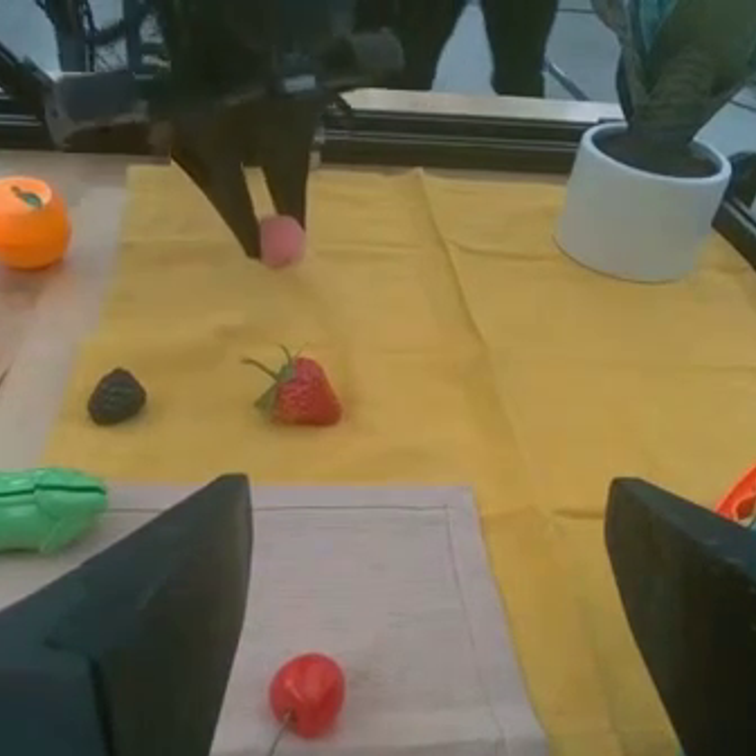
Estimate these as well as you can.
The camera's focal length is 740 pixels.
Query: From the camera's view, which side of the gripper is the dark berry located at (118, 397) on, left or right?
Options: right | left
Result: left
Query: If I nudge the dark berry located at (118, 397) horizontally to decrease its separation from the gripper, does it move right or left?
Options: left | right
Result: right
